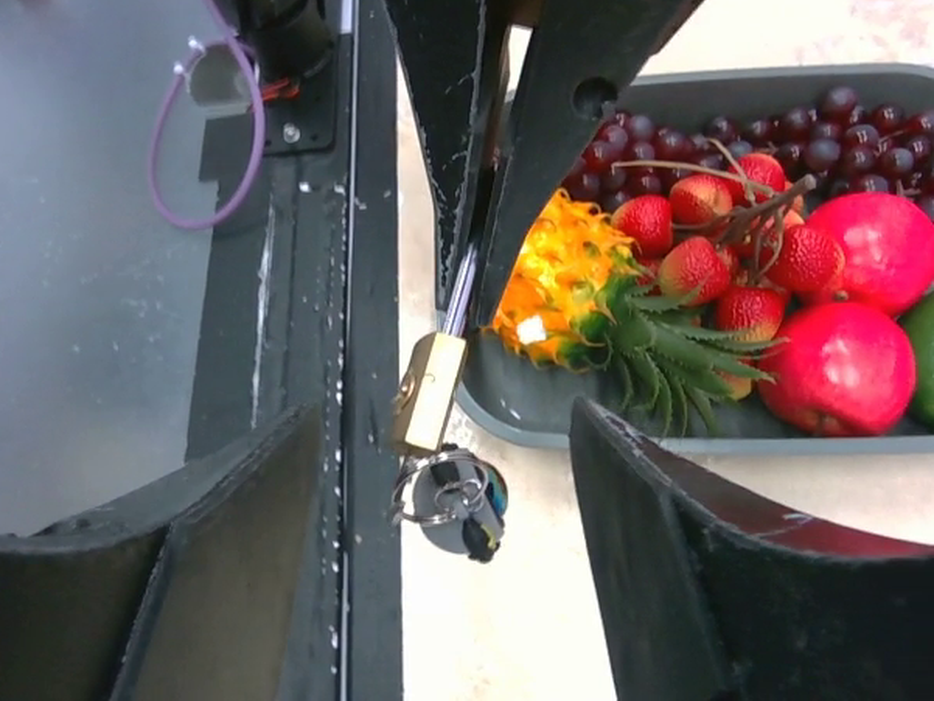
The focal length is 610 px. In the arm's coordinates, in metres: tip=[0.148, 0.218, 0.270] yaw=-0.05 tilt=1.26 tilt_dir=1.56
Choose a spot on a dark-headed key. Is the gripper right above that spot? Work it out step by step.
Dark-headed key: at (479, 537)
Going straight down, the gripper lands at: (443, 410)
Gap right in the image ≈ 0.008 m
Gap up in the image ≈ -0.029 m
Image right, in the arm's axes = (cos(yaw), sin(yaw)) = (cos(-0.05), sin(-0.05)) = (0.999, -0.050)
Image up, in the arm's axes = (-sin(yaw), cos(yaw)) = (0.050, 0.999)
Move = gap right × image right + gap up × image up = 0.008 × (0.999, -0.050) + (-0.029) × (0.050, 0.999) = (0.007, -0.029) m
Target = tip + move = (0.148, 0.218) + (0.007, -0.029) = (0.155, 0.189) m
Distance to move = √(0.007² + (-0.029)²) = 0.030 m
Lined up (within 0.02 m)? 0.030 ≥ 0.02, so no
